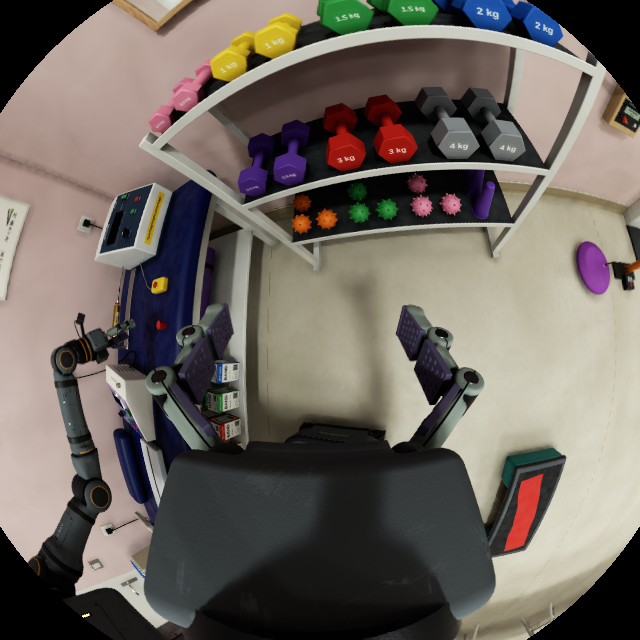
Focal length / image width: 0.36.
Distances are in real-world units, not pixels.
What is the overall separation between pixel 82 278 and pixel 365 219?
1336 millimetres

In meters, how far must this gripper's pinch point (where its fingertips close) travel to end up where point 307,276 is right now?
1.044

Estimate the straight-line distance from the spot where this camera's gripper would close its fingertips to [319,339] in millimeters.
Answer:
963

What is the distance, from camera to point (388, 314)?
98.6 centimetres

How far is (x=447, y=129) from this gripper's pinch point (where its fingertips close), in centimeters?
48.4

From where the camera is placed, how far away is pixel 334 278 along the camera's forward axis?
43.35 inches

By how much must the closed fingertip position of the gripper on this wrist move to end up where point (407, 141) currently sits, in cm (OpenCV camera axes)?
(18.4, -36.9, 21.0)

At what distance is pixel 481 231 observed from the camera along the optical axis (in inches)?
33.06

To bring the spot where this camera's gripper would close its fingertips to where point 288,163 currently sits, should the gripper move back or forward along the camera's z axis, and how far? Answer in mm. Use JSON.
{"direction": "forward", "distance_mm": 302}

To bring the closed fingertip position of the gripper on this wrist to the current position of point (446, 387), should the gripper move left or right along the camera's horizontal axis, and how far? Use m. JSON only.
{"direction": "right", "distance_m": 0.064}

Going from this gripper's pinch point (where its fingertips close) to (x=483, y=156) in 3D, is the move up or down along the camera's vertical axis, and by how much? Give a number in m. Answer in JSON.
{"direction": "up", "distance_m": 0.380}

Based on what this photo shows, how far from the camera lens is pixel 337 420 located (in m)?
1.021

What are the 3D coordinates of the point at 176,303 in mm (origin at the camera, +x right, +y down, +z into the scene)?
(-454, -52, 627)

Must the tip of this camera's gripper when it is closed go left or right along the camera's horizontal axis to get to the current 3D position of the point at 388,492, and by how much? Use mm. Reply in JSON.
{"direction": "right", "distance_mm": 17}

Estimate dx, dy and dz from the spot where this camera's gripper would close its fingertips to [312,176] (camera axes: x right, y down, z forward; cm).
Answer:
(-1.6, -36.2, 36.3)

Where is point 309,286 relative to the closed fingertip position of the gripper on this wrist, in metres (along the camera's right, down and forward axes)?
(-0.050, -0.168, 1.008)

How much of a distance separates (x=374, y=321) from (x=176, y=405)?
0.984m

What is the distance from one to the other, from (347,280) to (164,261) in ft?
2.630

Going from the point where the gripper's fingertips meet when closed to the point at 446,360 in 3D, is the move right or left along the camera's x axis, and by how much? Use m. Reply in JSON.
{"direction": "right", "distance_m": 0.062}

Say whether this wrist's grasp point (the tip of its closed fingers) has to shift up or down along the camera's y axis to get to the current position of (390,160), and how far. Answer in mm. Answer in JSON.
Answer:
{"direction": "up", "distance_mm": 360}
